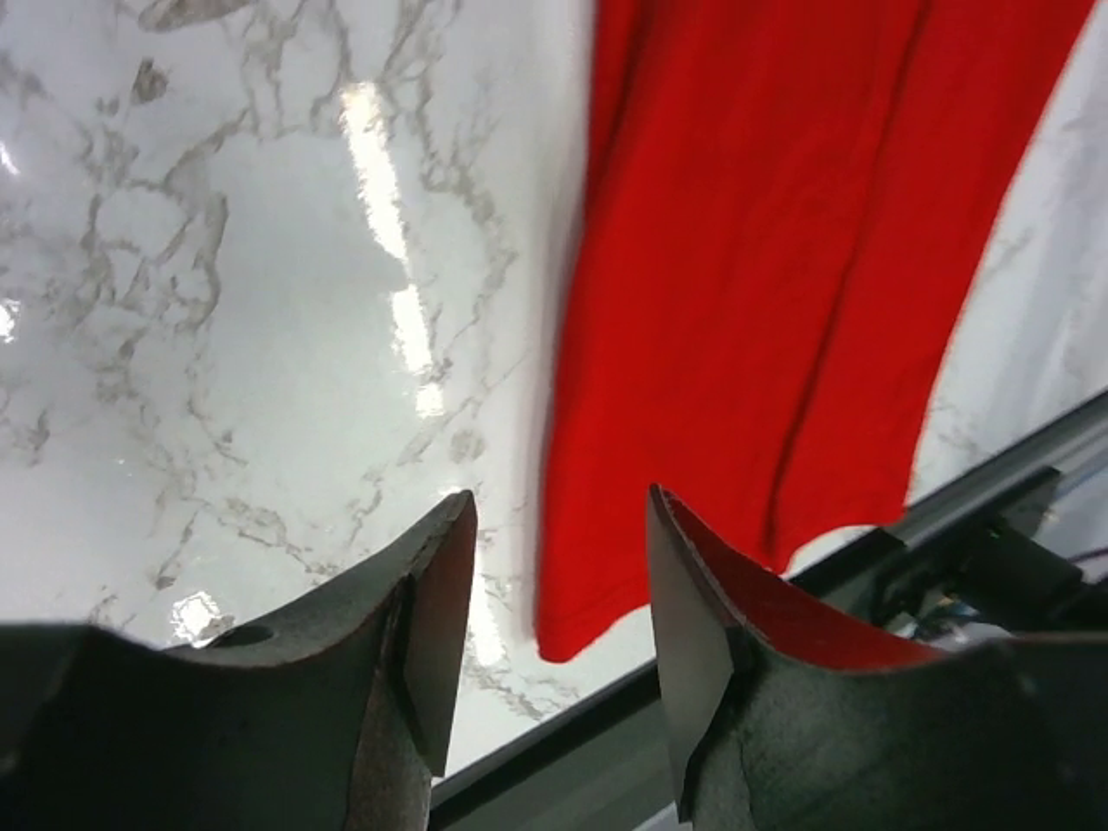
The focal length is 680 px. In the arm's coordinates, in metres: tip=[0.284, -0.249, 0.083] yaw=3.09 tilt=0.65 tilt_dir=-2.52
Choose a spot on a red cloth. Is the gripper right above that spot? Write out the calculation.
Red cloth: pixel (802, 165)
Spot straight below the gripper: (435, 381)
Gap right in the picture ≈ 0.136 m
Gap up in the picture ≈ 0.053 m
Picture right, in the arm's axes = (cos(yaw), sin(yaw)) = (cos(3.09), sin(3.09)) = (-0.999, 0.052)
Picture up, in the arm's axes = (-sin(yaw), cos(yaw)) = (-0.052, -0.999)
Move = gap right · picture right + gap up · picture up = 0.136 · (-0.999, 0.052) + 0.053 · (-0.052, -0.999) = (-0.139, -0.046) m
Goal = tip + move = (0.284, -0.249) + (-0.139, -0.046) = (0.145, -0.295) m
Length of the move = √((-0.139)² + (-0.046)²) = 0.146 m
Lined up (within 0.02 m)? 0.146 ≥ 0.02, so no
